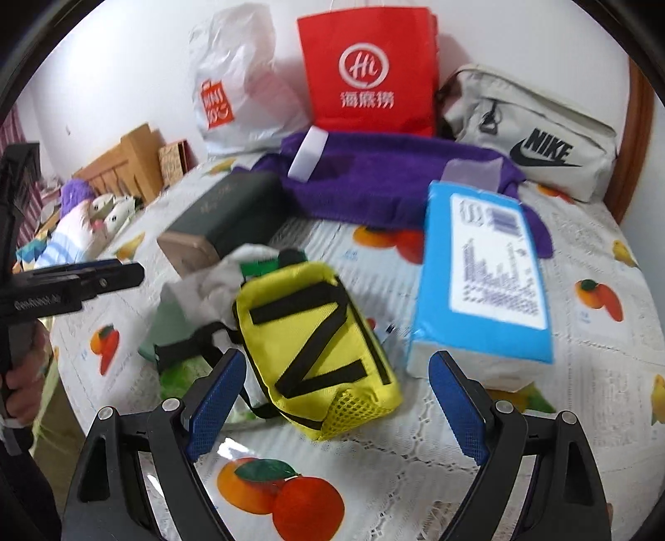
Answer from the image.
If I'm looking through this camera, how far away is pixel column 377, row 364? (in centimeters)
Depth: 13.9 centimeters.

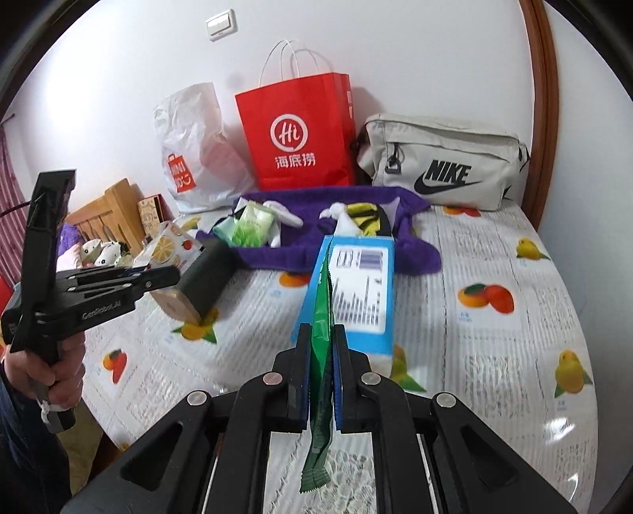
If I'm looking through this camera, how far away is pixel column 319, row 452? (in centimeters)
Depth: 8.1 centimeters.

